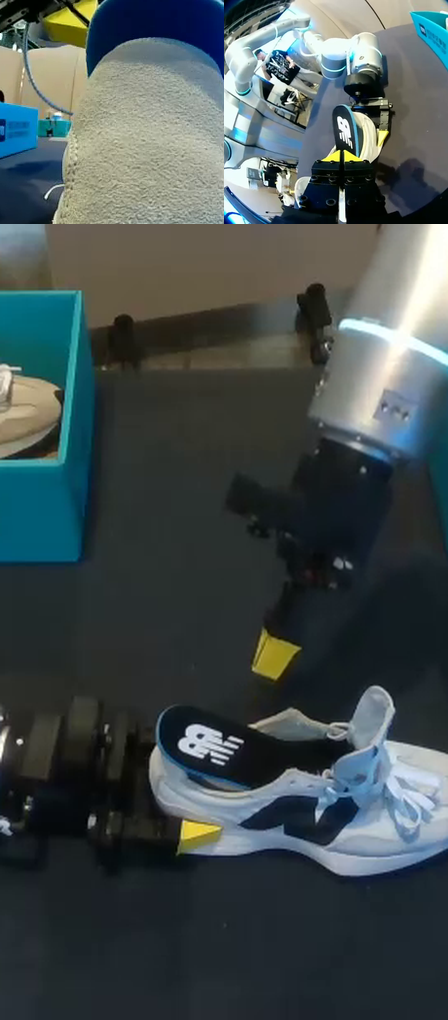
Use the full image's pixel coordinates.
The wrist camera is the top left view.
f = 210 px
Query: Could you estimate how far pixel 177,72 is from the camera? Tell me briefly.
Result: I'd estimate 8.1 centimeters.
Query: the camera and pixel 196,115 more than 3 centimeters apart? True or false?
Result: true
Query: What distance separates pixel 90,191 from pixel 139,88? Tell me briefly.
Result: The distance is about 4.3 centimeters.
Query: What's the camera's distance to pixel 186,196? Tell me briefly.
Result: That's 5.9 centimeters.
Query: Estimate how far from the lens pixel 110,135 is. Tell me briefly.
Result: Maybe 7.2 centimeters.
